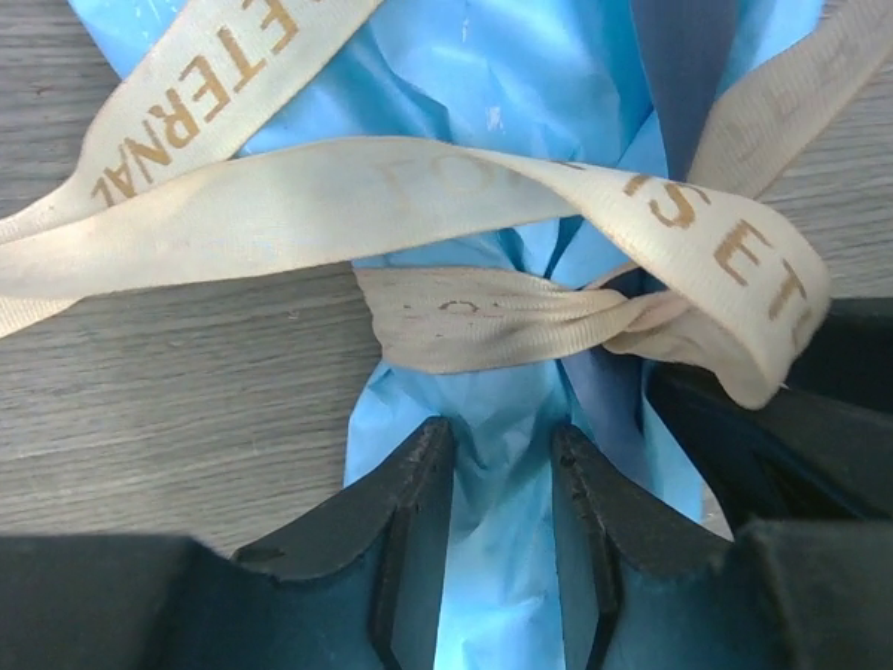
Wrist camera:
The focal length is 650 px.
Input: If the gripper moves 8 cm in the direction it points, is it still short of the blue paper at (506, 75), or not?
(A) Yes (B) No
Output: (B) No
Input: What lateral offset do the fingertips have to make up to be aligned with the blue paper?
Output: 0.2 cm right
